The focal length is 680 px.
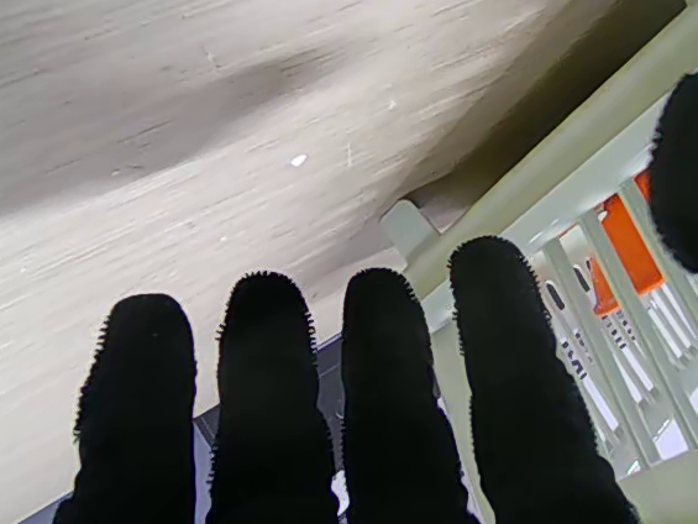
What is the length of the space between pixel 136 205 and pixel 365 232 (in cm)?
17.6

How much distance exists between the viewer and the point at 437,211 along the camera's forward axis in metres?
0.382

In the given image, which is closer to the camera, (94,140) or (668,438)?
(94,140)

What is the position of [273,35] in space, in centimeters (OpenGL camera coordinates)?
(-1.7, 5.3, -16.0)

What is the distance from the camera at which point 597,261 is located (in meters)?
0.250

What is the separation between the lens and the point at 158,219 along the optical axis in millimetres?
210

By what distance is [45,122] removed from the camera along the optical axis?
0.143 m

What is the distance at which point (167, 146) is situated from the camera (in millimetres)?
176

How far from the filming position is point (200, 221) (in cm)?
23.0

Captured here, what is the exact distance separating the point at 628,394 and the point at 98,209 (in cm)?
18.8

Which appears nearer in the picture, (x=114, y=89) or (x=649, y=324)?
(x=114, y=89)

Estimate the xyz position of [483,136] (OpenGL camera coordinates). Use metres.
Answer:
(0.066, 0.061, -0.325)

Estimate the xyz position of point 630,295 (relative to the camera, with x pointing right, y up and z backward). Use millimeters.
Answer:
(102, -12, -238)

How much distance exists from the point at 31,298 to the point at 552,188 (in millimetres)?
180

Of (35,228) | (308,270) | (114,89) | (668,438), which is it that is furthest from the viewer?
(308,270)

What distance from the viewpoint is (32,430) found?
13.09 inches

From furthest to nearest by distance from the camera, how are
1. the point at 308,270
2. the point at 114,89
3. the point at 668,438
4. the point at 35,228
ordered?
the point at 308,270 → the point at 668,438 → the point at 35,228 → the point at 114,89

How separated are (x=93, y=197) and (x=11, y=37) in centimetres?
6.4

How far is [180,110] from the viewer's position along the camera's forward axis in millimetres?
166

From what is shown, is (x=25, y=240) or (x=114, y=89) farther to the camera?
(x=25, y=240)

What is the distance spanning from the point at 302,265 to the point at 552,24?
0.542 feet

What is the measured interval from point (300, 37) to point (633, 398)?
0.170 metres

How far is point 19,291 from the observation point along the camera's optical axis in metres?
0.201
